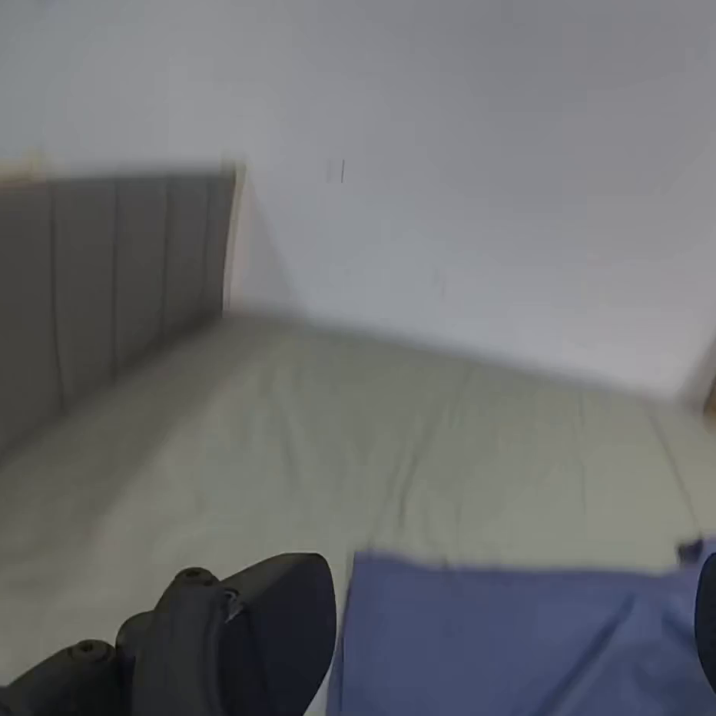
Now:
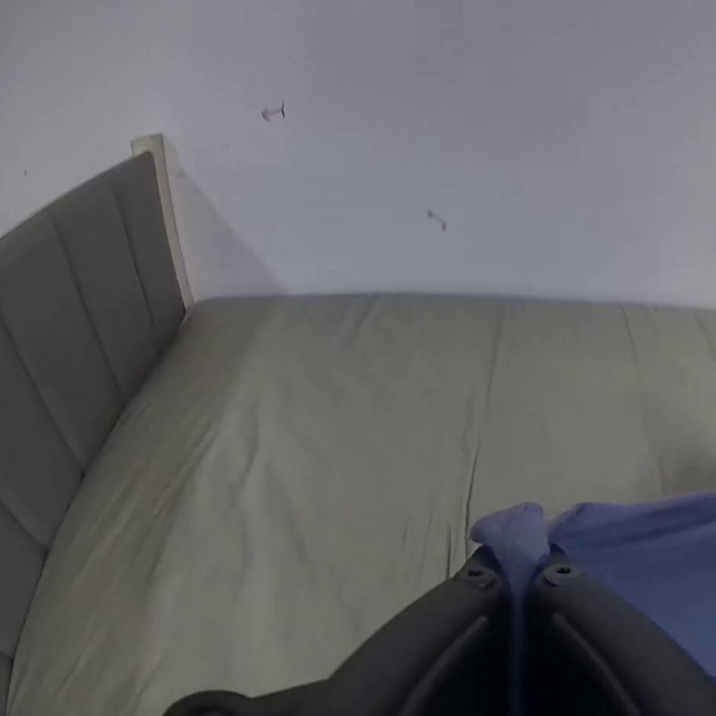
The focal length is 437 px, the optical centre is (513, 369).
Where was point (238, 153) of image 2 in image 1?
[301, 197]
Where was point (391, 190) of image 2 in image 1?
[409, 253]
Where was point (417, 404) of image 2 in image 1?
[398, 396]
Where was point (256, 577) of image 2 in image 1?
[246, 458]
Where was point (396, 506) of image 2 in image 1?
[368, 444]
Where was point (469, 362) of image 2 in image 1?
[445, 384]
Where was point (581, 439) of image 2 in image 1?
[523, 440]
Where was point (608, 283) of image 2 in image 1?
[568, 359]
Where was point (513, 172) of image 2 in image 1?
[502, 255]
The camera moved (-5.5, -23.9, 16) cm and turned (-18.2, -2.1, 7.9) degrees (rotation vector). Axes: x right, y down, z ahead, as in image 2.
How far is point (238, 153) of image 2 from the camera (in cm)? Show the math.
In image 1: (301, 197)
Lens distortion: too large to triangulate
Estimated depth ≈ 68.4 cm
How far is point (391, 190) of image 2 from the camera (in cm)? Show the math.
In image 1: (409, 253)
Lens distortion: too large to triangulate
Estimated depth ≈ 80.6 cm
